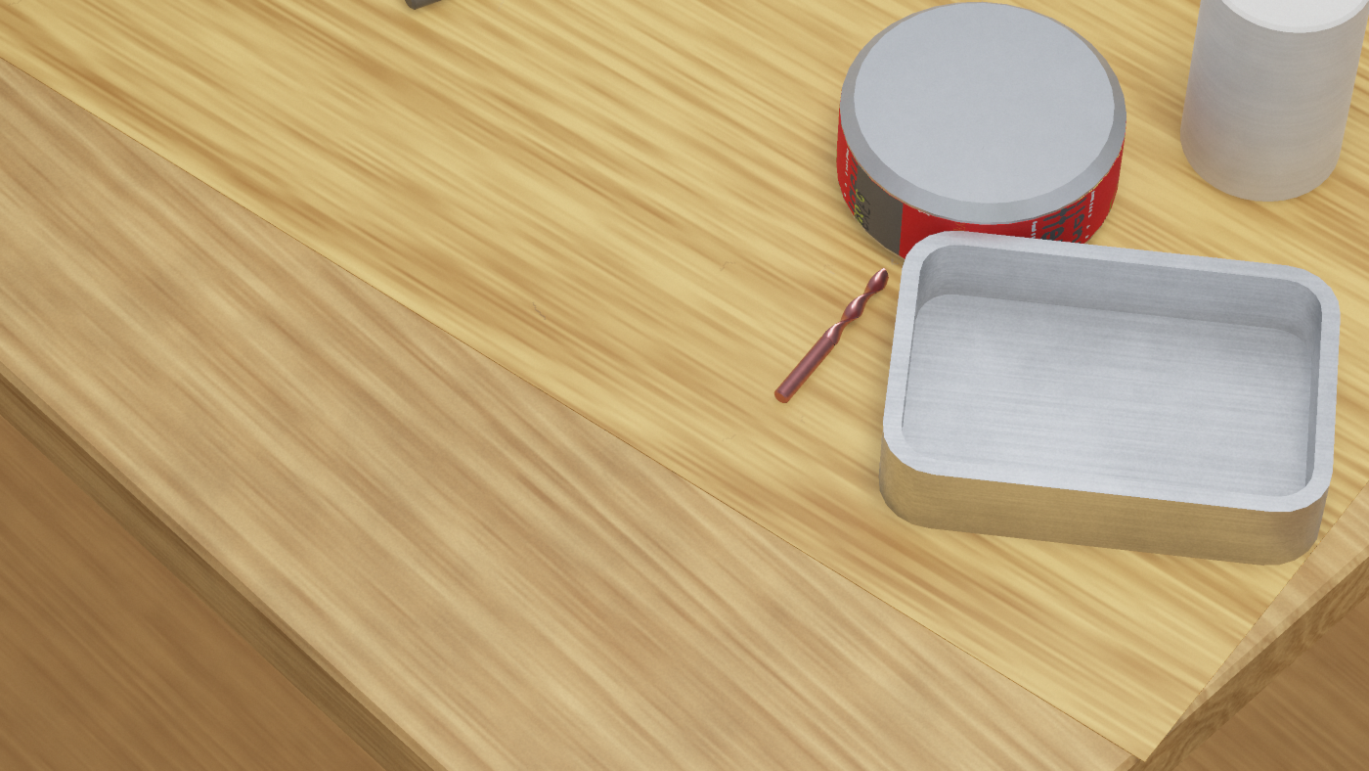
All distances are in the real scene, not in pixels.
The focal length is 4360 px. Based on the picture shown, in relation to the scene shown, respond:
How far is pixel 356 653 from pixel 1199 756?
1.127 metres

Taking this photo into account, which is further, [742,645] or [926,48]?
[926,48]

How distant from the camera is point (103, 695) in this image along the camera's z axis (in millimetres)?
2290

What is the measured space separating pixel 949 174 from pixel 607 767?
0.684 ft

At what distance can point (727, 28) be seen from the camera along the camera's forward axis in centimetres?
134.9

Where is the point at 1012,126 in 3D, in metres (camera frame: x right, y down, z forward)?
(0.097, -0.076, 1.282)

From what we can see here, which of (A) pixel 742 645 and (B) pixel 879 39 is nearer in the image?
(A) pixel 742 645

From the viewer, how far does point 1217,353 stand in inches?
50.13

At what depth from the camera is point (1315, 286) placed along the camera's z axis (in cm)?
125.8

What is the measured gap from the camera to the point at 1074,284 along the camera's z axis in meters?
1.274

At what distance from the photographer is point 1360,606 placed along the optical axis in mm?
2331

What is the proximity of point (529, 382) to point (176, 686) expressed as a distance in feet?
3.481

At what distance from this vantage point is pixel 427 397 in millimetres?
1266

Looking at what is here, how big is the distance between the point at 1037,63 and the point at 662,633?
0.214 m

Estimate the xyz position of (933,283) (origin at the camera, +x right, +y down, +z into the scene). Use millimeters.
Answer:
(73, -30, 1278)

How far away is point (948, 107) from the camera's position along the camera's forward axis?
50.63 inches

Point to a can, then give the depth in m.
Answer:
(979, 128), 1.281 m
